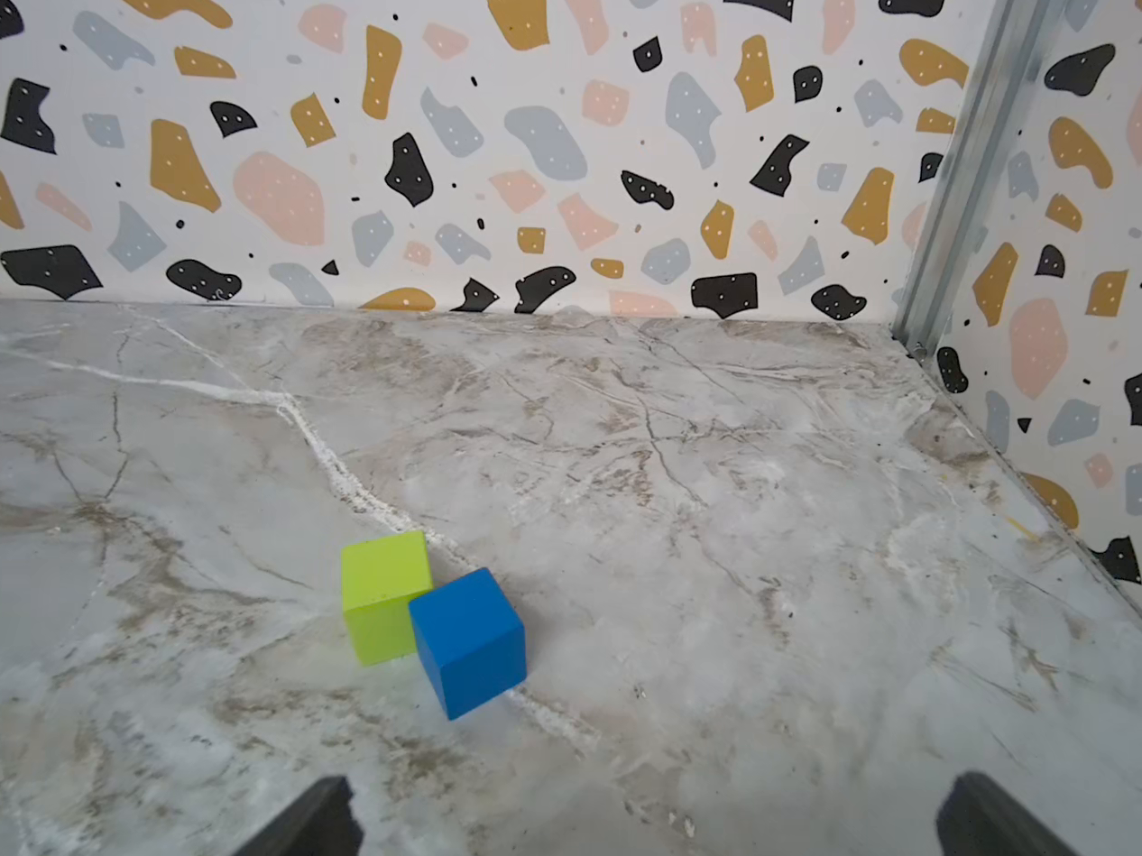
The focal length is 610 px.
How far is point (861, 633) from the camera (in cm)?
25.1
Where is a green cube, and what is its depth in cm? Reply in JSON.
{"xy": [386, 568], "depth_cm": 21.9}
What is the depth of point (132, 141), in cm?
40.4
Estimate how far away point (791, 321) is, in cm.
52.5
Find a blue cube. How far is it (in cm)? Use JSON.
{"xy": [470, 636], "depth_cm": 20.0}
